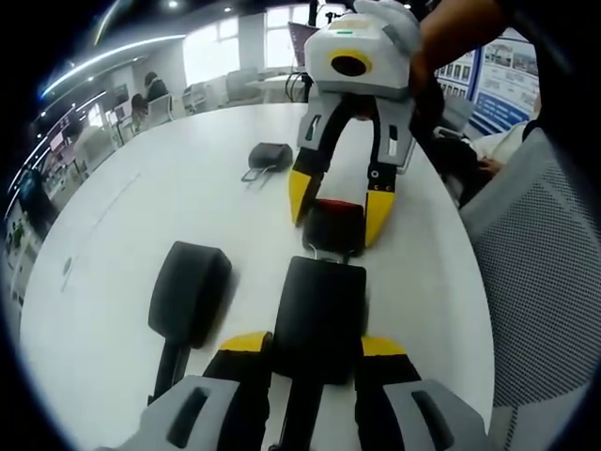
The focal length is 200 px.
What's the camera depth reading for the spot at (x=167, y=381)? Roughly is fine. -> around 89 millimetres
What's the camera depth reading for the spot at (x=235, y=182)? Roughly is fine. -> around 236 millimetres
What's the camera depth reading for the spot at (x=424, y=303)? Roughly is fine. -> around 136 millimetres
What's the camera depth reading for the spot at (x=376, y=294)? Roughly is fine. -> around 144 millimetres
